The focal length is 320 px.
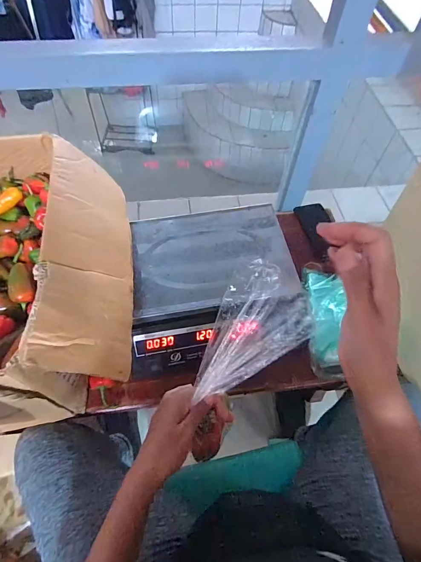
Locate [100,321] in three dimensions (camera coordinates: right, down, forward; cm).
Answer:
(-15.5, 5.8, 45.6)

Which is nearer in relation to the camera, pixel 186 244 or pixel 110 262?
pixel 110 262

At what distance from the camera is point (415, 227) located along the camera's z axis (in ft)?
1.693

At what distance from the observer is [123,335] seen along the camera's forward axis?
0.485 meters

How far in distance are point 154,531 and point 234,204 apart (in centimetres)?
110.1

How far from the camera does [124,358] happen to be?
0.474 m

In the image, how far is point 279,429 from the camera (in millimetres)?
999

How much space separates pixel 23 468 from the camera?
0.490 meters

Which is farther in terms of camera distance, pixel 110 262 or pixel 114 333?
pixel 110 262

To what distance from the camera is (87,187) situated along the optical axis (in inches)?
22.62

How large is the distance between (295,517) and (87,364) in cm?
36.5

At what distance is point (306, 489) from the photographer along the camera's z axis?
0.492m

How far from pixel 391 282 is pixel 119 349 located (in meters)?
0.363

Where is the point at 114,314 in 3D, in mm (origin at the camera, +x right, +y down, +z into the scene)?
(-143, 49, 482)

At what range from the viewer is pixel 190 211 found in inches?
50.78

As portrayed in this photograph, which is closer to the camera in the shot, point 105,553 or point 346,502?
point 105,553

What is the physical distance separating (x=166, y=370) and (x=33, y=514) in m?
0.278

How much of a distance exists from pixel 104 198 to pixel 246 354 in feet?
1.296

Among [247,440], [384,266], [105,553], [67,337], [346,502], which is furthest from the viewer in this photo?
[247,440]

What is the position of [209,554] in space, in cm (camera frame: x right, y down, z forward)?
(-0.1, 35.9, 42.3)

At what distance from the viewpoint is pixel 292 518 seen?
0.459 m

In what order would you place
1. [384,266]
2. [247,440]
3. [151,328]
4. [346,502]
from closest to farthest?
[384,266] → [346,502] → [151,328] → [247,440]

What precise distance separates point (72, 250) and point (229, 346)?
11.53 inches
